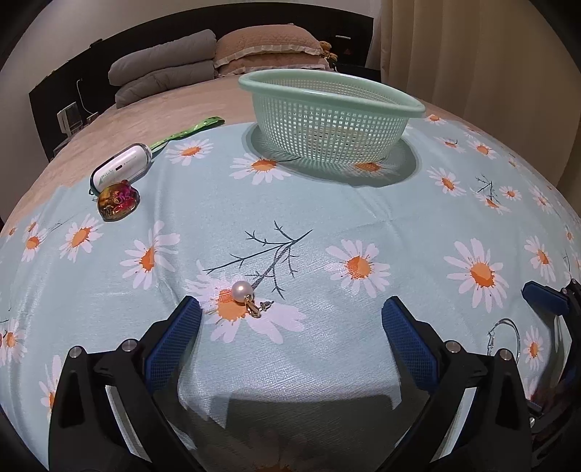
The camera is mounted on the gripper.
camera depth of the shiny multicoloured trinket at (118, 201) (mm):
159
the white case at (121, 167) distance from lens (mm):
188
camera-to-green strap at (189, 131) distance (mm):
258
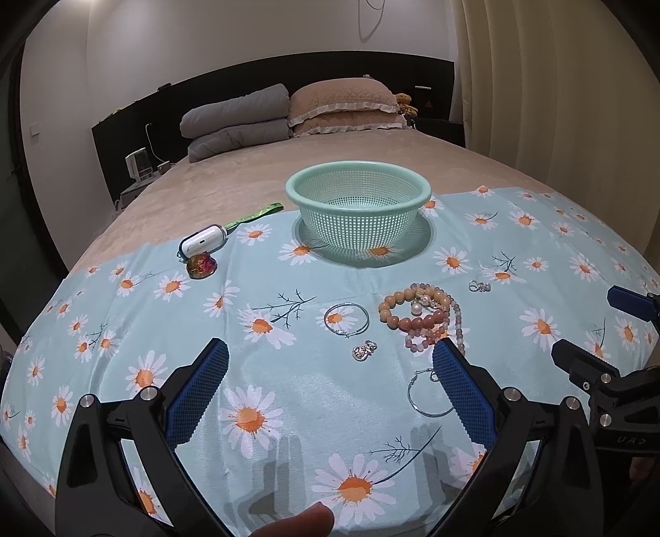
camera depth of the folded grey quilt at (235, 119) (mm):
1149
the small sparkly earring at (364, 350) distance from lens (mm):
220
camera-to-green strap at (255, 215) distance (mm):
439
